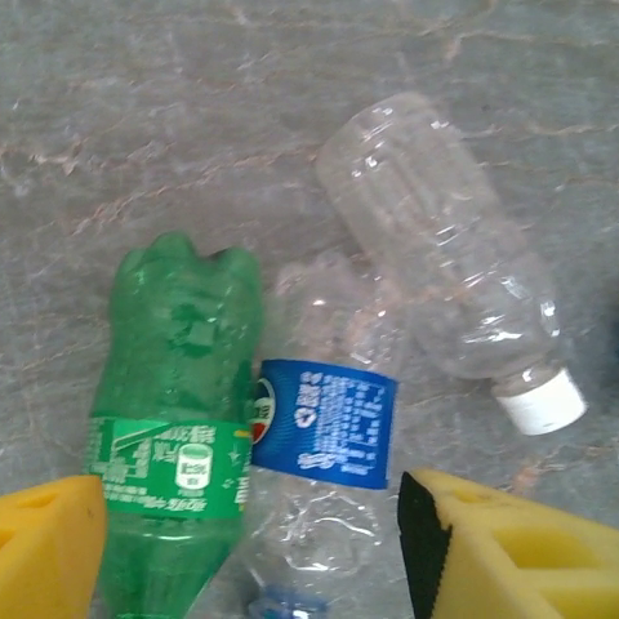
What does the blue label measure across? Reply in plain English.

The blue label is roughly 0.046 m across.

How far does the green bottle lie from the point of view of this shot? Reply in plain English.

Measured from the camera, the green bottle is 0.164 m away.

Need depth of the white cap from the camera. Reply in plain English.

Seen from the camera, the white cap lies at a depth of 0.217 m.

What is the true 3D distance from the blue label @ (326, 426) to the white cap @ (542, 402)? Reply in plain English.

The straight-line distance between the blue label and the white cap is 0.107 m.

